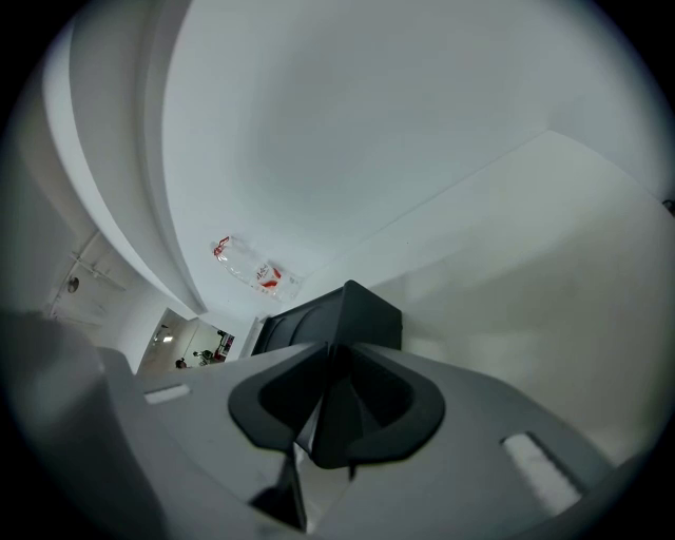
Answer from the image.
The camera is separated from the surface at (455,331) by 4.8 inches.
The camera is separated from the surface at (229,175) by 10.9 inches.
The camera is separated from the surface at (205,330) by 113.4 inches.
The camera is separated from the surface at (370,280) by 10.4 inches.
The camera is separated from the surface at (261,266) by 18.3 inches.
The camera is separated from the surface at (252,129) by 7.8 inches.
